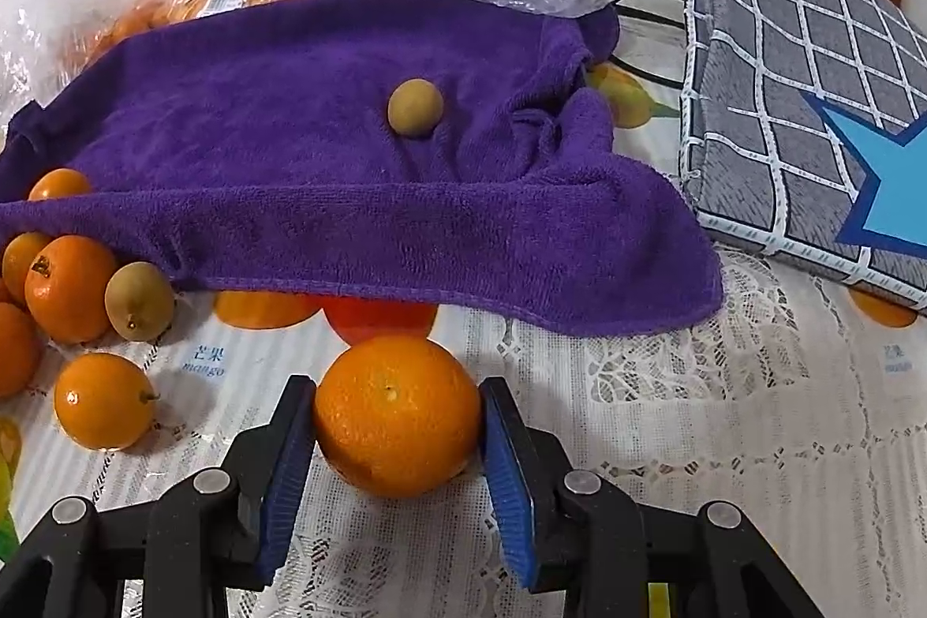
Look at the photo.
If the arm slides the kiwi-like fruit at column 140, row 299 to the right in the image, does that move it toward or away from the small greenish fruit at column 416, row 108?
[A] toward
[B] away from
A

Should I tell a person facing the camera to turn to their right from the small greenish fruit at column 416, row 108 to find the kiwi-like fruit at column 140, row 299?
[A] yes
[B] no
A

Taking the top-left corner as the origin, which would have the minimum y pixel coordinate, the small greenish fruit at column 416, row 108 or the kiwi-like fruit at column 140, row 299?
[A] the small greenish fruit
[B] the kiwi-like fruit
A

